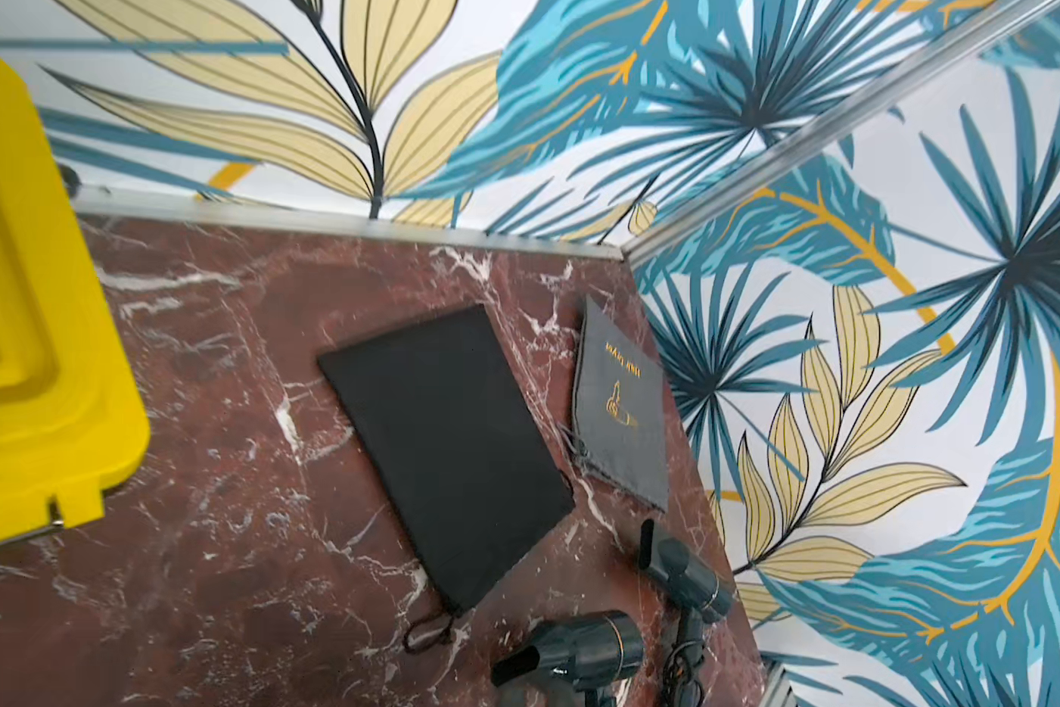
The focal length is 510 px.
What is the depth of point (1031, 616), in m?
0.666
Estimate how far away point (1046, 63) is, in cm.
58.8
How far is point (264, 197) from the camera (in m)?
0.450
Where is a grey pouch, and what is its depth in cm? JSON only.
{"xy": [619, 428], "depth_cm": 72.8}
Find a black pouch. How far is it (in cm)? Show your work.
Location: (427, 390)
Edge pixels: (414, 326), (493, 586)
Size in the image = √((493 − 414)² + (586 − 326)²) = 272 px
Physical size ≈ 25.2 cm
Distance = focal length × physical size / size in the image = 510 × 25.2 / 272 = 47.2 cm
